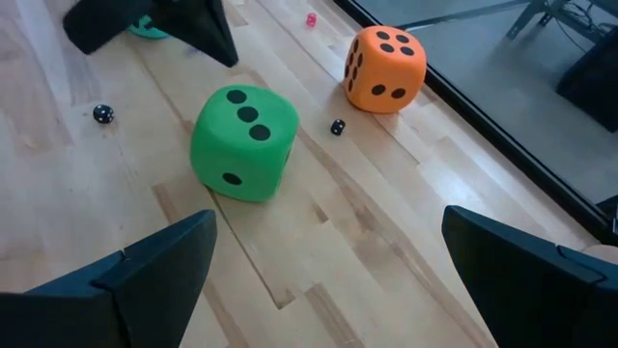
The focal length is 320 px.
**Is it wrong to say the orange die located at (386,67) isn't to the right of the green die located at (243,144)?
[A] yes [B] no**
A

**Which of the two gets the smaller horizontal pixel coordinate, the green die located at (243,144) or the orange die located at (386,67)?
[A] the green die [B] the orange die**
A

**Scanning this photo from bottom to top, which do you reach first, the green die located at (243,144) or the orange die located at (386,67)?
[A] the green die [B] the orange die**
A

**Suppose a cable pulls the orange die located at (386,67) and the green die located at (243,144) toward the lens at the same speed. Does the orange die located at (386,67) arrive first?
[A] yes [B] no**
B

